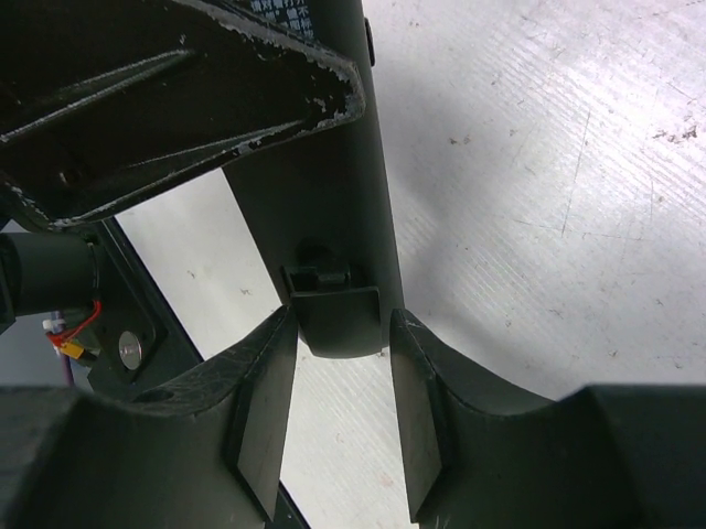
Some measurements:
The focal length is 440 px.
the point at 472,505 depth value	63 millimeters
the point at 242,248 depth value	271 millimeters
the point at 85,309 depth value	347 millimeters
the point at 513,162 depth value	180 millimeters
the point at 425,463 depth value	84 millimeters
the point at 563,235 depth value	171 millimeters
